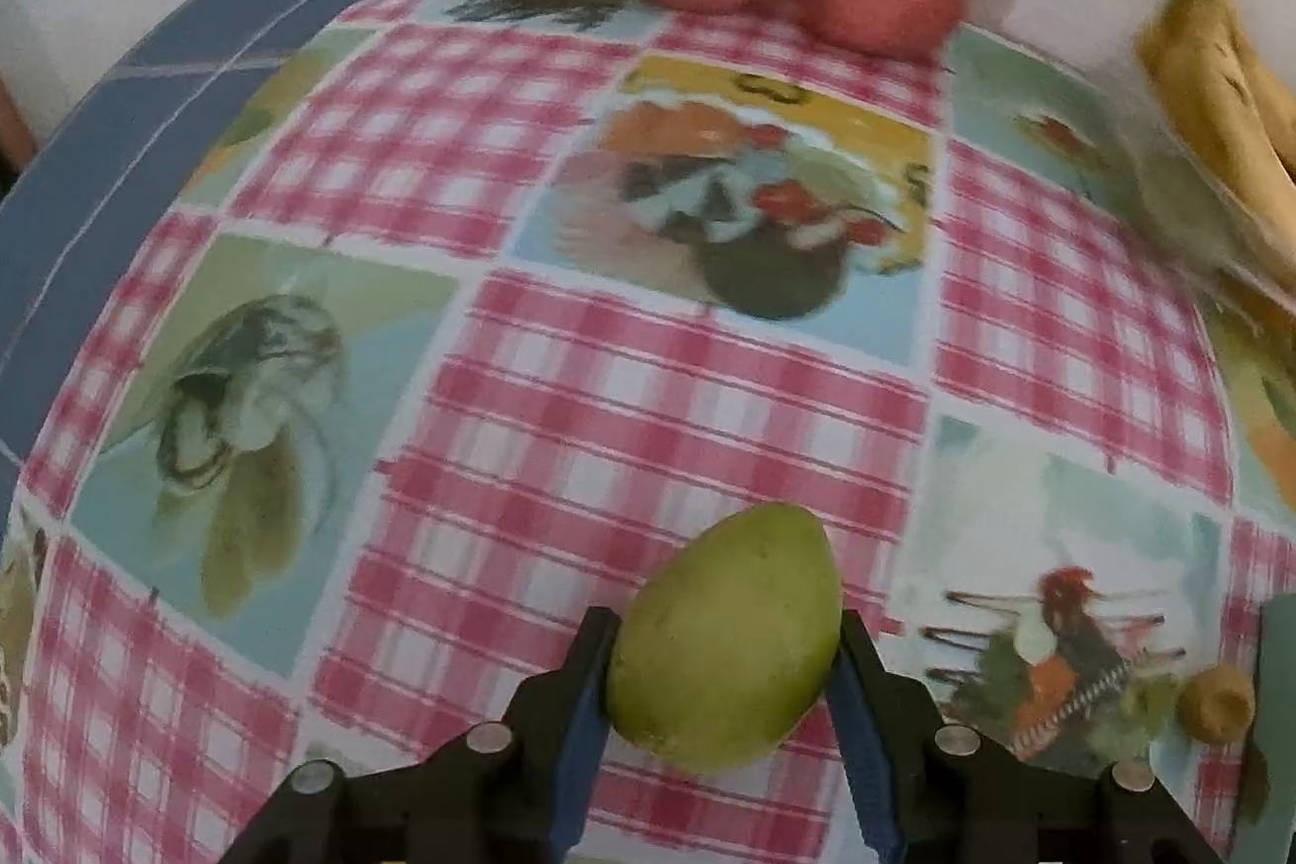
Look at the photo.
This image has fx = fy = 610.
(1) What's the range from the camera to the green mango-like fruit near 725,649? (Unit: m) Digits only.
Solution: 0.090
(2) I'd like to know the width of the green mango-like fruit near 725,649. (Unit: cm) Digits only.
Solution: 3.5
